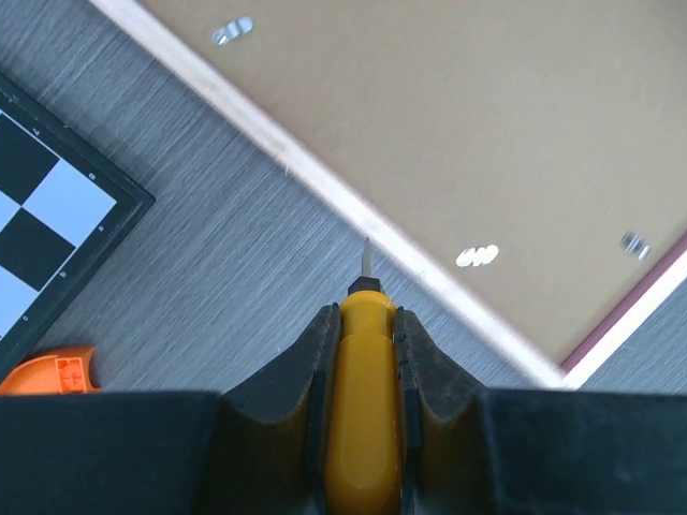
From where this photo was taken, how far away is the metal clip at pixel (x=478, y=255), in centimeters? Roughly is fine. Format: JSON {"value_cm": 30}
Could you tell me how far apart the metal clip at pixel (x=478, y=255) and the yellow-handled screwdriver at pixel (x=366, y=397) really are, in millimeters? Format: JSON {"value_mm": 222}
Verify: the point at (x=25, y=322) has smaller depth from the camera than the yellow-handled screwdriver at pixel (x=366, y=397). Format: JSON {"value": false}
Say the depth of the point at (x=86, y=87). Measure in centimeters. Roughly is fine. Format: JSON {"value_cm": 27}
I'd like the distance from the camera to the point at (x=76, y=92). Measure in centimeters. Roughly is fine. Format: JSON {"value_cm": 27}
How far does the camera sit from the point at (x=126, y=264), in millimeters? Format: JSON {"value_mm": 296}
